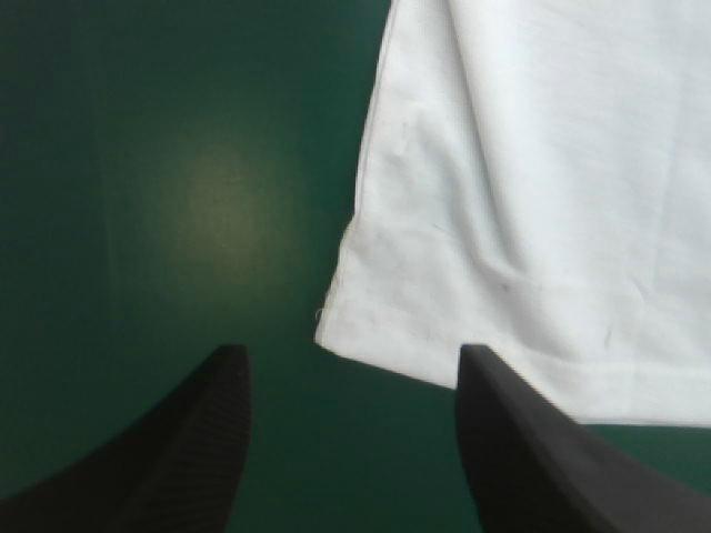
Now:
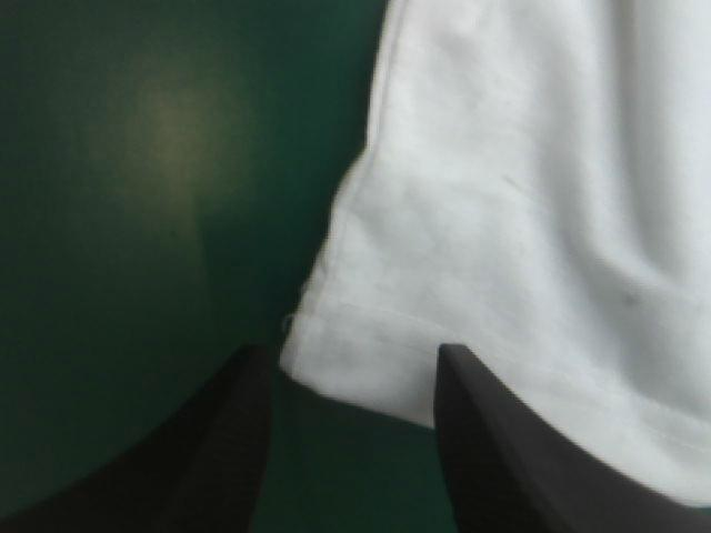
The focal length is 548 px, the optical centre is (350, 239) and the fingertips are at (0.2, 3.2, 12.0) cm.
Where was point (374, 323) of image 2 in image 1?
[367, 311]
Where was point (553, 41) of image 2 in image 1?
[445, 155]
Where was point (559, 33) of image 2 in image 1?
[447, 151]
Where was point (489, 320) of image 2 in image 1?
[433, 306]
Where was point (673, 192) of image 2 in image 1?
[516, 226]
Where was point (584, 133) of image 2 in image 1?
[468, 199]
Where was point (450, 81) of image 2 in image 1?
[395, 177]
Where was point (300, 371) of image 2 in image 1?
[326, 342]
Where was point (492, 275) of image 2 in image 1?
[432, 280]
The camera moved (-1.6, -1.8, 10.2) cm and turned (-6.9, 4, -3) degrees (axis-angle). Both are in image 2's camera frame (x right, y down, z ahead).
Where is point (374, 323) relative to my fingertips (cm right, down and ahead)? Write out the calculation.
Match in image 1: (367, 311)
Lens distortion: small
Without the rotation = (367, 311) rotated by (6.9, -4, 3) degrees = (327, 244)
Parallax in y = 244 − 323 = -79 px
Pixels from centre = 244 − 239 = 5 px
Depth = (focal length × move down − pixels from centre × move ahead) ÷ parallax = (548 × (-1.8) − 5 × 10.2) ÷ (-79) = (-986.4 − 51) ÷ (-79) = -1037.4 ÷ (-79) = 13.1 cm
Right of the camera = (x − centre x) × depth ÷ focal length = (374 − 350) × 13.1 ÷ 548 = 0.6 cm
Down from the camera = (y − centre y) × depth ÷ focal length = (323 − 239) × 13.1 ÷ 548 = 2.0 cm
From the fingertips = (right, down, depth) − fingertips = (0.6, 2.0, 13.1) − (0.2, 3.2, 12.0) = (0.4, -1.2, 1.1) cm
Between the fingers? no
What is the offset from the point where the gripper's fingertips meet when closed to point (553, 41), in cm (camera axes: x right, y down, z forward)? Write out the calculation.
Match in image 1: (445, 155)
Lens distortion: small
Without the rotation = (445, 155) rotated by (6.9, -4, 3) degrees = (414, 91)
Parallax in x = 414 − 553 = -139 px
Pixels from centre = 414 − 350 = 64 px
Depth = (focal length × move right − pixels from centre × move ahead) ÷ parallax = (548 × (-1.6) − 64 × 10.2) ÷ (-139) = (-876.8 − 652.8) ÷ (-139) = -1529.6 ÷ (-139) = 11.0 cm
Right of the camera = (x − centre x) × depth ÷ focal length = (553 − 350) × 11.0 ÷ 548 = 4.1 cm
Down from the camera = (y − centre y) × depth ÷ focal length = (41 − 239) × 11.0 ÷ 548 = -4.0 cm
From the fingertips = (right, down, depth) − fingertips = (4.1, -4.0, 11.0) − (0.2, 3.2, 12.0) = (3.9, -7.2, -1.0) cm
Between the fingers? no
